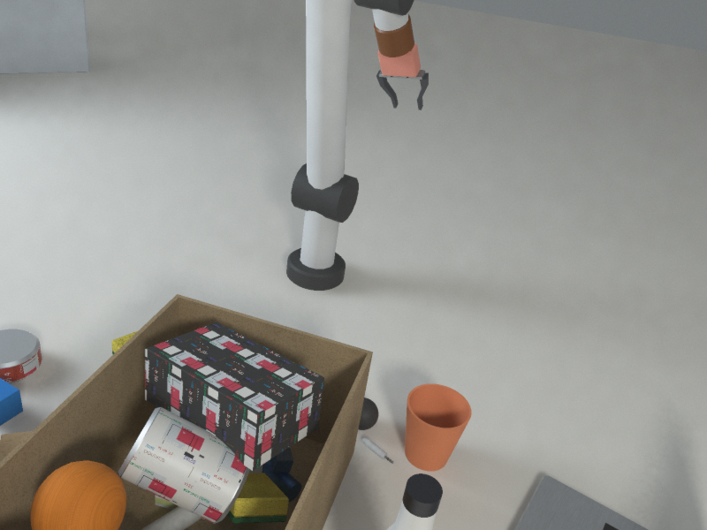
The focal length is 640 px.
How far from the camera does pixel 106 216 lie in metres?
1.299

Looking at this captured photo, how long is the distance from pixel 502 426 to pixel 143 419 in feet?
1.634

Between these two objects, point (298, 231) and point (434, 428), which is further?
point (298, 231)

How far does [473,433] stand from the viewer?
0.907 meters

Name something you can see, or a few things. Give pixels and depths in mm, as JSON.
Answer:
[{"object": "cup", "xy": [437, 412], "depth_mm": 864}, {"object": "sponge", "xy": [259, 502], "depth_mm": 654}, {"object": "can", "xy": [185, 466], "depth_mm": 600}, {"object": "block", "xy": [282, 461], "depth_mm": 756}]

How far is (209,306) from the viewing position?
31.31 inches

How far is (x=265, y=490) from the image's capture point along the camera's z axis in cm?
68.2

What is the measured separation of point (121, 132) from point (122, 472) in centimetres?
129.7

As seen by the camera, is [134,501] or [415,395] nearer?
[134,501]

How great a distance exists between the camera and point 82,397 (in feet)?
2.126

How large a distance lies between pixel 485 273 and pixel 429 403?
50.9cm

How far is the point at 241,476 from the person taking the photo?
0.616 metres

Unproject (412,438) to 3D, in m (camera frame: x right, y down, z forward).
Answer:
(0.075, 0.222, 0.817)

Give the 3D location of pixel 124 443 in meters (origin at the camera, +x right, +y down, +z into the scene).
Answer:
(-0.275, 0.214, 0.763)

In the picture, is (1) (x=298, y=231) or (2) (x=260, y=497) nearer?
(2) (x=260, y=497)

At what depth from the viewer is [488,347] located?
3.572 ft

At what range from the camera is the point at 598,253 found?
4.794ft

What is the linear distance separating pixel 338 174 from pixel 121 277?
0.424 m
